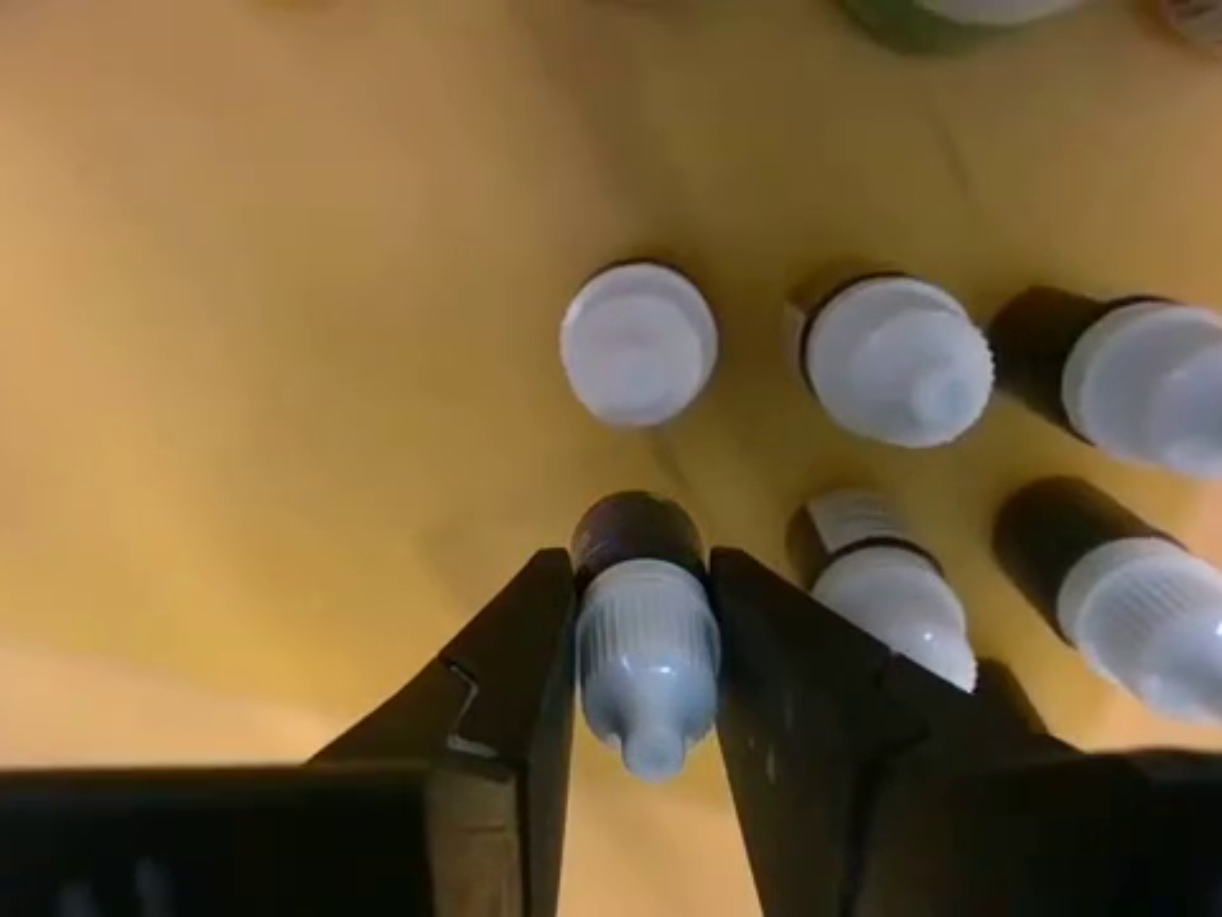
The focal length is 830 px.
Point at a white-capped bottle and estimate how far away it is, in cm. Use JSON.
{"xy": [1136, 370], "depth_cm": 8.5}
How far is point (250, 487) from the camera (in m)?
0.143
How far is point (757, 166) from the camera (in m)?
0.118
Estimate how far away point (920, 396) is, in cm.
8.1
